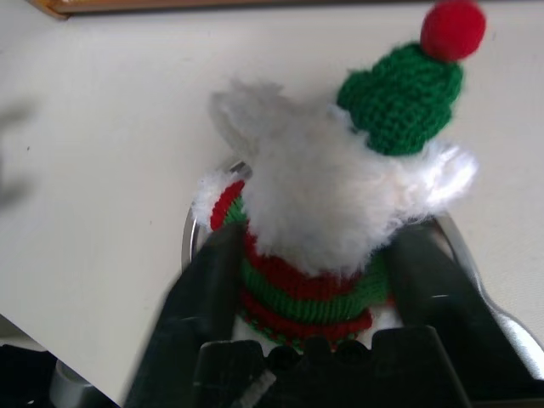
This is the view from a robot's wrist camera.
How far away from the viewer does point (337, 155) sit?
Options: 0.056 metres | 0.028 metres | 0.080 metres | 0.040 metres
0.080 metres
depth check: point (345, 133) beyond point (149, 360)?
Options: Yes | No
Yes
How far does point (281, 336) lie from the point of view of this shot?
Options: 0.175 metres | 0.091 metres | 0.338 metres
0.091 metres
